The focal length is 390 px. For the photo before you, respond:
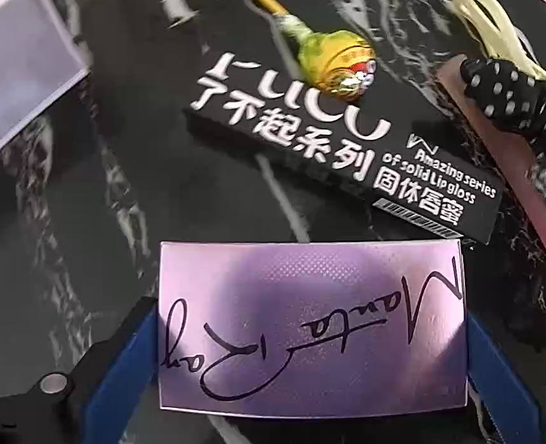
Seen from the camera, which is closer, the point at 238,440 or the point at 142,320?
the point at 142,320

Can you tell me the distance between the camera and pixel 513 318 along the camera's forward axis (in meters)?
0.133

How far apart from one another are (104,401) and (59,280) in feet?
0.242

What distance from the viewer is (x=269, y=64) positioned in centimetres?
14.8

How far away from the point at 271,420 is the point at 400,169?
9.8cm

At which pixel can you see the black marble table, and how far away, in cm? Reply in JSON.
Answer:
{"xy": [57, 241], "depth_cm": 13.5}

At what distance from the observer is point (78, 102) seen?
5.67 inches

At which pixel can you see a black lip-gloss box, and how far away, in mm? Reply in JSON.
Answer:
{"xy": [342, 152], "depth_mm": 122}

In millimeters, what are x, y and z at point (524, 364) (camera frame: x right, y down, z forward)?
(60, 36, 76)

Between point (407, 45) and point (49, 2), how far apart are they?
0.575ft

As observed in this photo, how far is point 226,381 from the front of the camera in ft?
0.330

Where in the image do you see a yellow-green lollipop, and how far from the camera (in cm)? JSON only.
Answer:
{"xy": [336, 60], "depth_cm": 12.2}

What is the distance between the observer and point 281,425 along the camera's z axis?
4.97 inches

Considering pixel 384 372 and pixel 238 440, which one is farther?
pixel 238 440

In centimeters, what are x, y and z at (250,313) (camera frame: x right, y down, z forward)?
(-0.6, 2.5, 10.4)

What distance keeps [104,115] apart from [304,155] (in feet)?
0.277

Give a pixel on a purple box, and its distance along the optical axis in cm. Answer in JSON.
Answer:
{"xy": [310, 329], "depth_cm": 10.2}

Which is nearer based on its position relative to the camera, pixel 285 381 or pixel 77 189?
pixel 285 381

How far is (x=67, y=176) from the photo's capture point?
0.456 feet

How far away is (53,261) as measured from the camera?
13.4 centimetres

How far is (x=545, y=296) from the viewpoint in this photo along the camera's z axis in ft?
0.441
